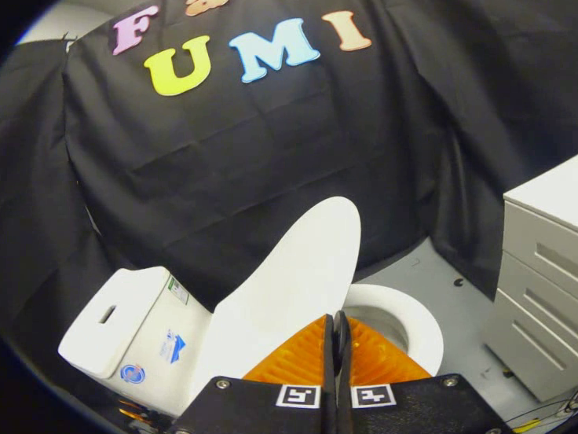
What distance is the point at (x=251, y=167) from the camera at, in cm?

102.4 centimeters

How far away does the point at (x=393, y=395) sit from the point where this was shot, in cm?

5.9 centimeters

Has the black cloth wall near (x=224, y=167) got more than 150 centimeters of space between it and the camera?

no

